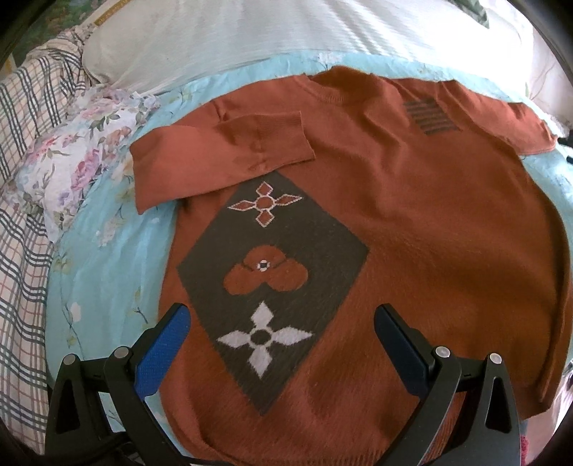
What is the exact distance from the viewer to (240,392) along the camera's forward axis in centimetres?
13.0

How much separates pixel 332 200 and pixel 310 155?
0.231 feet

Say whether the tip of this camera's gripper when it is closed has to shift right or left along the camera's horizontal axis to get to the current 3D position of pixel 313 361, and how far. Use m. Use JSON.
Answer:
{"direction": "right", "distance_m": 0.022}

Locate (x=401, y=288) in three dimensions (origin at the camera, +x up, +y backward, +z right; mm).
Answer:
(-37, -153, 94)

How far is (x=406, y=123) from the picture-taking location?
0.264m

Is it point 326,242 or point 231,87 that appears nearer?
point 326,242

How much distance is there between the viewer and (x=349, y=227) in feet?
0.622

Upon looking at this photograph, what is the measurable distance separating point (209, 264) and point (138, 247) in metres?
0.115

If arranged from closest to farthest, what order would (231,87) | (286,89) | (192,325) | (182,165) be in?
(192,325), (182,165), (286,89), (231,87)

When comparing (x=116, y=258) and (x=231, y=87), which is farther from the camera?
(x=231, y=87)

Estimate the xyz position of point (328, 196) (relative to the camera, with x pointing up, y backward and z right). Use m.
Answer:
(0.043, -0.211, 0.046)

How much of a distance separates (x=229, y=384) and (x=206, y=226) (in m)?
0.152

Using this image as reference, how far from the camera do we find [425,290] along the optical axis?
147 mm

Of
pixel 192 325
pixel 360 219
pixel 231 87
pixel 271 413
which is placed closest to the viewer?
pixel 271 413

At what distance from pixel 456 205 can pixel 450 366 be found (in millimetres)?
195

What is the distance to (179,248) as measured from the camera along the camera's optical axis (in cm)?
21.2

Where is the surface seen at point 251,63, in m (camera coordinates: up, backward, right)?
(0.425, -0.403, -0.072)

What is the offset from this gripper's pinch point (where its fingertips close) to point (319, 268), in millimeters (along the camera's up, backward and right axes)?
(13, -45, 30)

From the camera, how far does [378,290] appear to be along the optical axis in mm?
156

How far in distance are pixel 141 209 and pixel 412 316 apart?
0.275m

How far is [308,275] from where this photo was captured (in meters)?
0.173

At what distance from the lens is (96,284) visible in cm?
21.4

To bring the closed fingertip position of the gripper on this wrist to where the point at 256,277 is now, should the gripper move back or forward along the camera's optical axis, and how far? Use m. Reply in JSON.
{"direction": "forward", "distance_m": 0.050}

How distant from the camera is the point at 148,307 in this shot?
7.37 inches

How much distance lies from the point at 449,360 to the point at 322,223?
0.511 ft

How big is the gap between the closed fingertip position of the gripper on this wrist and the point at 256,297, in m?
0.046
